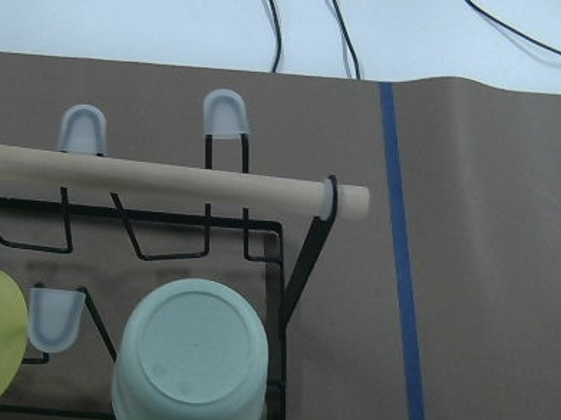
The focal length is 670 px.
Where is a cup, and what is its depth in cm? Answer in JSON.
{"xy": [194, 351], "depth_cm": 26.1}
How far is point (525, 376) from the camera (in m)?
0.423
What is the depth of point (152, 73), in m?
0.505
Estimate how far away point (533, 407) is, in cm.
41.5
